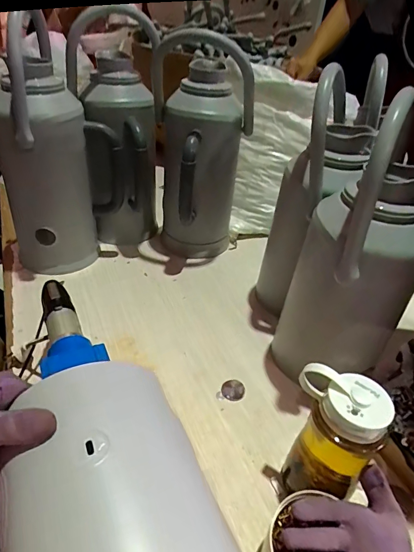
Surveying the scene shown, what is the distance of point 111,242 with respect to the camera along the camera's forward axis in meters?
0.886

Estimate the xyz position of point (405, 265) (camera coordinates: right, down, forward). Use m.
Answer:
(0.240, -0.013, 0.456)

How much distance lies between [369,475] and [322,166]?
0.394 metres

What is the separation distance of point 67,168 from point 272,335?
49.3 centimetres

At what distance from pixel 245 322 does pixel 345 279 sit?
0.300m

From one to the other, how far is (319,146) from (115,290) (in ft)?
1.537

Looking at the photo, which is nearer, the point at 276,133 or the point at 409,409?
the point at 409,409

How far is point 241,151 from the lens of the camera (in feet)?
2.874

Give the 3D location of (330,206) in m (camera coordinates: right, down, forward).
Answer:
(0.159, -0.089, 0.487)

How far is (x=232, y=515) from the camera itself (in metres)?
0.456

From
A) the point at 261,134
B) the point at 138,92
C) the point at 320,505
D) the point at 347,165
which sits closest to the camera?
the point at 320,505

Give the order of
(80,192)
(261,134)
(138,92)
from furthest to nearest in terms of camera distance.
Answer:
(261,134)
(80,192)
(138,92)

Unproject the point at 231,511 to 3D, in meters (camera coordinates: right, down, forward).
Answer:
(0.030, 0.287, 0.460)

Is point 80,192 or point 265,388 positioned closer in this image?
point 265,388

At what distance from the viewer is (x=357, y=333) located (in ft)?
1.768

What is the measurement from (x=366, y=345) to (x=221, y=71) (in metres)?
0.526

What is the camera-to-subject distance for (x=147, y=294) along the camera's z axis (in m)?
0.774

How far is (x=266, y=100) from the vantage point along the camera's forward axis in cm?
84.0

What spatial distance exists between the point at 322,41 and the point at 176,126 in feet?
1.771

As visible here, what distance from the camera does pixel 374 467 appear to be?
39.6 cm

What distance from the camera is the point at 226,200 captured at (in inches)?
32.79

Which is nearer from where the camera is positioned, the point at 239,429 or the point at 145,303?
the point at 239,429

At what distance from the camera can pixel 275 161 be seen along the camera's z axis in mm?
883
